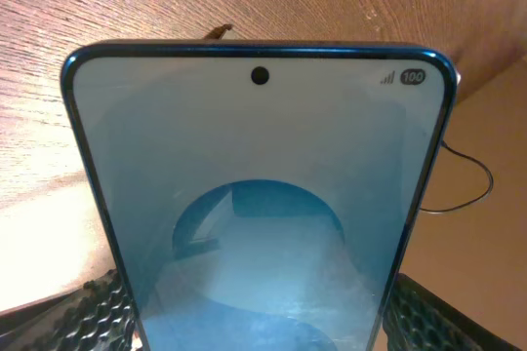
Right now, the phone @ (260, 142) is 5.0 centimetres from the gripper tips.
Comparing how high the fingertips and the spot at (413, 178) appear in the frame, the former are lower.
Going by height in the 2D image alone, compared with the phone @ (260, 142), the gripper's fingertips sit lower.
